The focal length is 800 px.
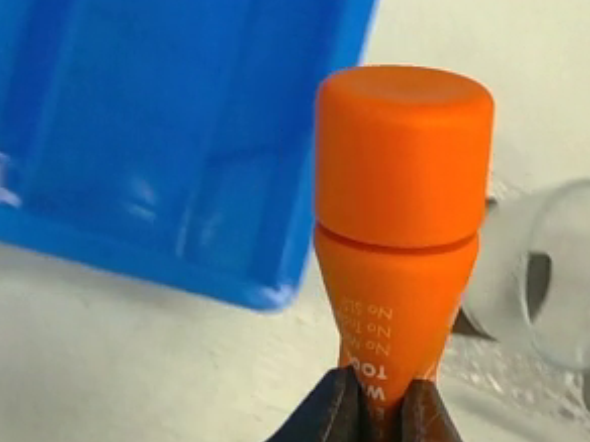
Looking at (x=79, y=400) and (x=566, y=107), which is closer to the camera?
(x=79, y=400)

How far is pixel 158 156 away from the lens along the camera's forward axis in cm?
34.3

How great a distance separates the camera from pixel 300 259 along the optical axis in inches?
11.17

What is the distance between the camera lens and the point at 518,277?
0.307 meters

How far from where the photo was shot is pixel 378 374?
129 mm

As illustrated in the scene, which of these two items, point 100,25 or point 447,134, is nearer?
point 447,134

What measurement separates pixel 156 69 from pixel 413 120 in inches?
9.80

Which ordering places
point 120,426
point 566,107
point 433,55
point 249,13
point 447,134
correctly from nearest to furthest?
point 447,134
point 120,426
point 249,13
point 433,55
point 566,107

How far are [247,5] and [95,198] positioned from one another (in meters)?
0.109

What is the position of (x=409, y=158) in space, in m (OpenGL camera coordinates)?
(0.016, 0.009, -0.111)

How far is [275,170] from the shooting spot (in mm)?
296

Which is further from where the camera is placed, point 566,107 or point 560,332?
point 566,107

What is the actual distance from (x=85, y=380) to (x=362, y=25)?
17.8cm

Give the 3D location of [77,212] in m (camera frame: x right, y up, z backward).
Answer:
(-0.083, 0.002, -0.326)

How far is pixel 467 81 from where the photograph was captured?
11.9 cm

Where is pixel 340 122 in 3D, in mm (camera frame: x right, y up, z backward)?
(7, 14, -115)

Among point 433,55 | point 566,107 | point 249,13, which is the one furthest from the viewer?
point 566,107

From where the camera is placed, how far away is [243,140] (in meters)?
0.324

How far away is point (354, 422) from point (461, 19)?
35.9cm

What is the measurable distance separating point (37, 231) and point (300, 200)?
85 mm

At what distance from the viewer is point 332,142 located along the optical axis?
0.386 feet

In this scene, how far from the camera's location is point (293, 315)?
383 mm

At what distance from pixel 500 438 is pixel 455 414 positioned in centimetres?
4.3
